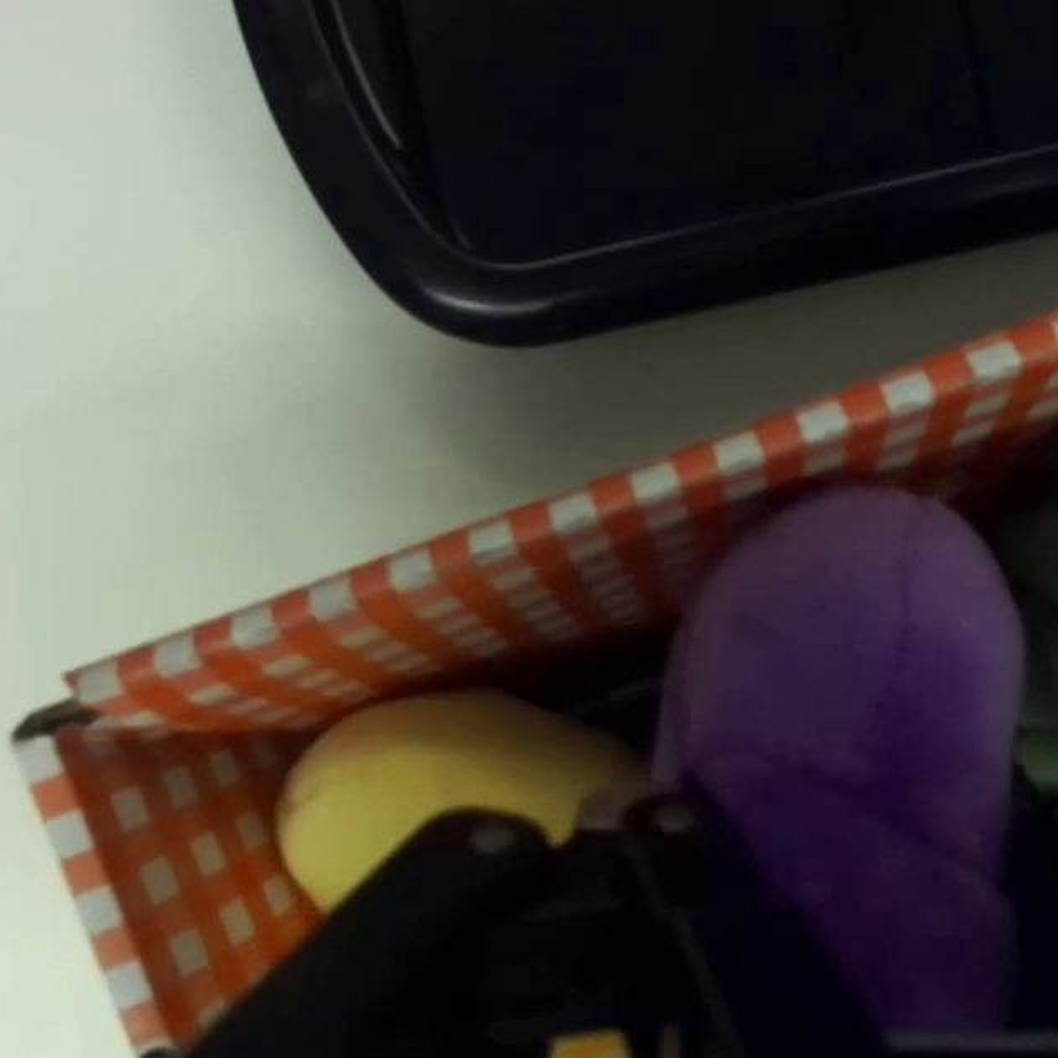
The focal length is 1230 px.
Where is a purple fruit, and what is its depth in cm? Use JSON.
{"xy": [852, 656], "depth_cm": 13.8}
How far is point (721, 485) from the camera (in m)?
0.15
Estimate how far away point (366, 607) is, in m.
0.15
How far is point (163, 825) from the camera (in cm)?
16.6
